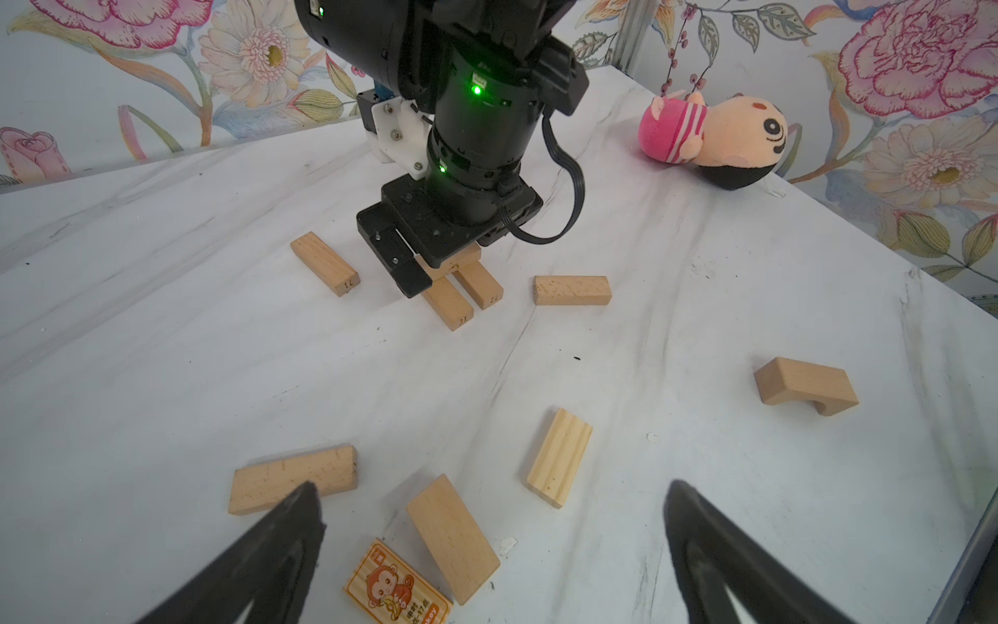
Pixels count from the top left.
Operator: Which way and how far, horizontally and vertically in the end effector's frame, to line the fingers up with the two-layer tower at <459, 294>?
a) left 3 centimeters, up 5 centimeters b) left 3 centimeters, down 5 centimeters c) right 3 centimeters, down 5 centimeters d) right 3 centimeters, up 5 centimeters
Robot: b) left 3 centimeters, down 5 centimeters
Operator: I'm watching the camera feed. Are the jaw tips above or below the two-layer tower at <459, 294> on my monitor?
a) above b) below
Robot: b) below
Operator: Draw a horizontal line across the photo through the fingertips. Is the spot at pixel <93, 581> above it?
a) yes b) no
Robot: b) no
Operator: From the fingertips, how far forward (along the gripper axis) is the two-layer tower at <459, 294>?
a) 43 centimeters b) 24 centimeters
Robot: b) 24 centimeters
